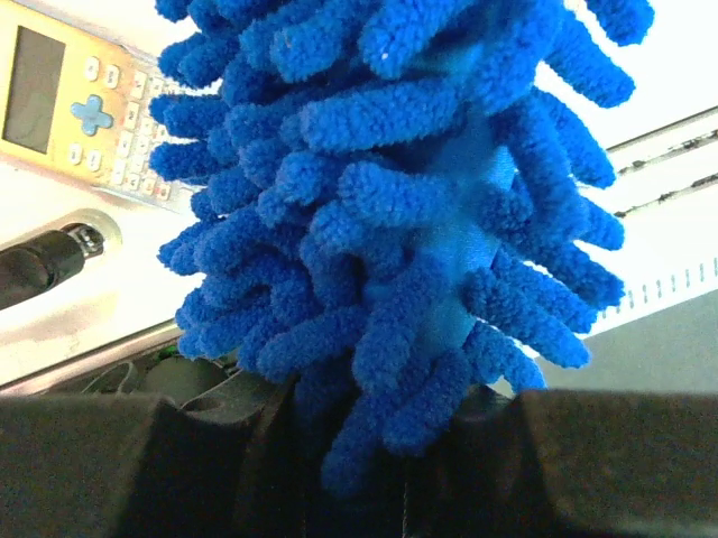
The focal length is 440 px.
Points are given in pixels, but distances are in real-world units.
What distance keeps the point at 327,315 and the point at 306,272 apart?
1.0 centimetres

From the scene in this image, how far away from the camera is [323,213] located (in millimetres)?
72

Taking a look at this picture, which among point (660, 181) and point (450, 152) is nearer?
point (450, 152)

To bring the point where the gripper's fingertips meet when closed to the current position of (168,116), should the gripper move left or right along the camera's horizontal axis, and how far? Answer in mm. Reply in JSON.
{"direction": "left", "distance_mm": 39}

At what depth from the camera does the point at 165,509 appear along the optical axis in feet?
0.123

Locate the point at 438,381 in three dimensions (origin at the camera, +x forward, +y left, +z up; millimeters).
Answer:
(77, -14, -20)

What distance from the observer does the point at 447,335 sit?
0.082 meters

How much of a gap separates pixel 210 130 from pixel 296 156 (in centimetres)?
3.2

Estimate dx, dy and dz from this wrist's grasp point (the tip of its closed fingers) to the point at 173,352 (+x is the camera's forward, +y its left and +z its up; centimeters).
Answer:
(13.3, 11.8, -3.6)

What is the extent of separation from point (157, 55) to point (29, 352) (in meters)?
0.212

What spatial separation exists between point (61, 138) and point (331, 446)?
243 mm

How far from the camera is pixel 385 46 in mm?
63

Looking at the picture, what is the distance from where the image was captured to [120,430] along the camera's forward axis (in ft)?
0.106

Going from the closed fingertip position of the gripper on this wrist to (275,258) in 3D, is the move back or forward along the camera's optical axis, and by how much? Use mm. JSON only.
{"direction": "back", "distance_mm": 62}

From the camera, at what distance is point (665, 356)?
0.345m

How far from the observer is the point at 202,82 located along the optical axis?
0.092 meters

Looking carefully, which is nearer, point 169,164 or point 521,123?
point 521,123

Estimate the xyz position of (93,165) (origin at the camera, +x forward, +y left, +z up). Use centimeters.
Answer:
(24.4, 14.8, 5.8)

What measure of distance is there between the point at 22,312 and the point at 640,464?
0.347m

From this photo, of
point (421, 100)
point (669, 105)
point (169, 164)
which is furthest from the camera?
point (669, 105)

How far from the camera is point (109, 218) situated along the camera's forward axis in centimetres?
26.8

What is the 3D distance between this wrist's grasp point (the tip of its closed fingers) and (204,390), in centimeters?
15.6

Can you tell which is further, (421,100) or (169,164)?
(169,164)

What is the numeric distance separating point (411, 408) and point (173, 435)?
44 millimetres

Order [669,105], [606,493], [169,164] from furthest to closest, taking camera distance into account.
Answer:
[669,105] → [169,164] → [606,493]

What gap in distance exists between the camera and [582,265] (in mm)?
83

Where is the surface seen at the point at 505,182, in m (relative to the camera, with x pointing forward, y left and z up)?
(0.081, -0.027, 0.016)
